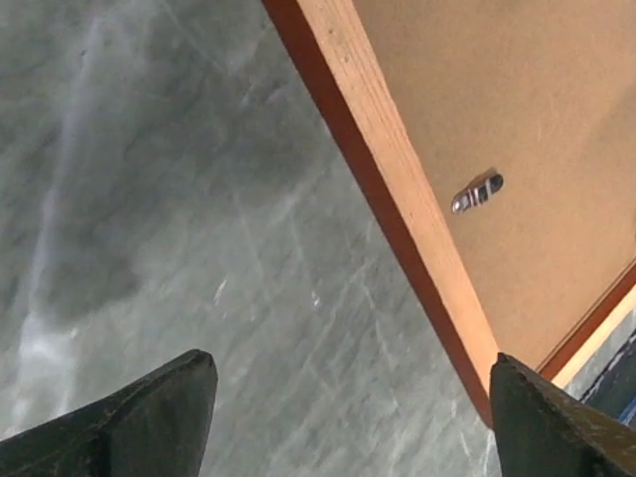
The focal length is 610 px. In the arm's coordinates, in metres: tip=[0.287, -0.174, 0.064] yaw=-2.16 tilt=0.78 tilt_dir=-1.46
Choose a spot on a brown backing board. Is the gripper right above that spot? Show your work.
Brown backing board: at (390, 35)
Spot straight below the gripper: (250, 289)
Gap right in the image ≈ 0.044 m
Gap up in the image ≈ 0.074 m
Image right, in the arm's axes = (cos(yaw), sin(yaw)) = (cos(-2.16), sin(-2.16)) = (-0.556, -0.831)
Image up, in the arm's axes = (-sin(yaw), cos(yaw)) = (0.831, -0.556)
Move = gap right · image right + gap up · image up = 0.044 · (-0.556, -0.831) + 0.074 · (0.831, -0.556) = (0.037, -0.078) m
Goal = tip + move = (0.287, -0.174) + (0.037, -0.078) = (0.324, -0.252) m
Distance to move = √(0.037² + (-0.078)²) = 0.086 m
Lined up (within 0.02 m)? 0.086 ≥ 0.02, so no
